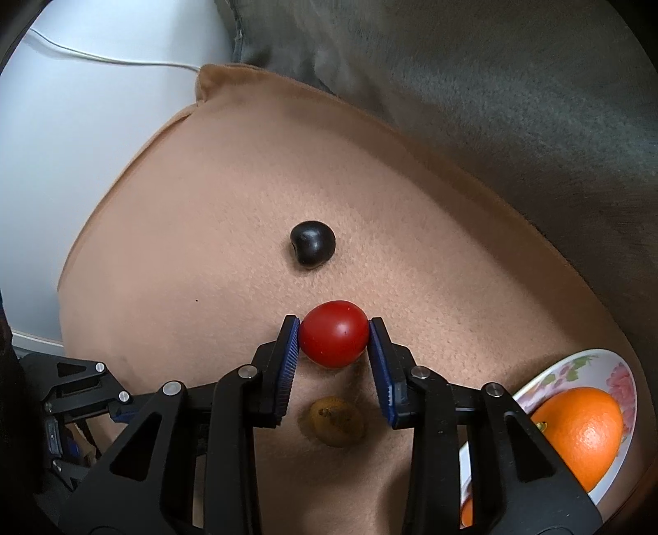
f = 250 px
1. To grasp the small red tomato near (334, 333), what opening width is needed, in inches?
1.2 in
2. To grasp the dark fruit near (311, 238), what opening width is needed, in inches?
1.0 in
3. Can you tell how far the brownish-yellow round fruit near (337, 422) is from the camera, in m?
0.104 m
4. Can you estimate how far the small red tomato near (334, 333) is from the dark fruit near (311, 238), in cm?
5.7 cm
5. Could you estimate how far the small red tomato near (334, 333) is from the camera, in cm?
10.4 cm
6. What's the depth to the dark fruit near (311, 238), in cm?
14.0 cm
